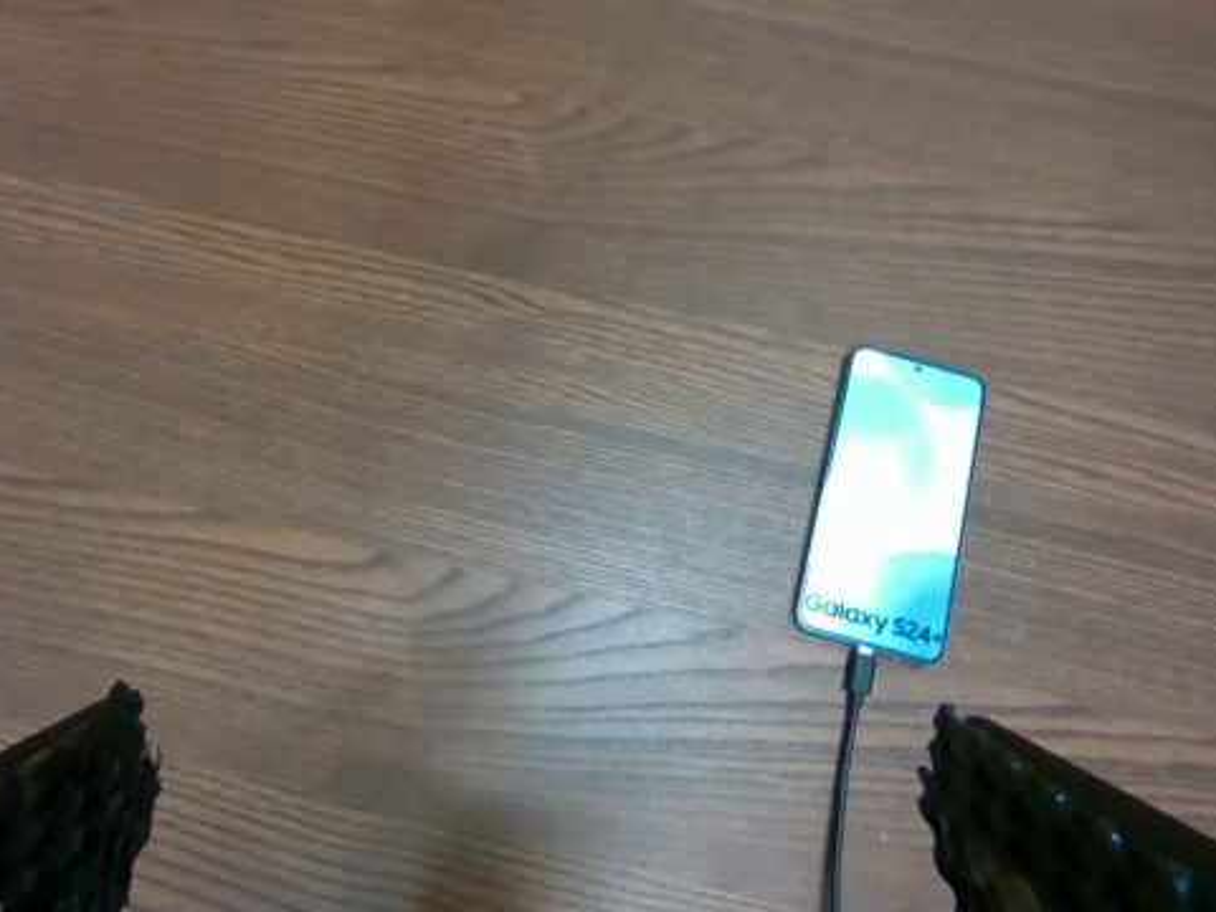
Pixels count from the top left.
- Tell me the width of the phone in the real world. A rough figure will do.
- 7 cm
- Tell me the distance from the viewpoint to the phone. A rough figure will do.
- 43 cm
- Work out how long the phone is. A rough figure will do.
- 15 cm
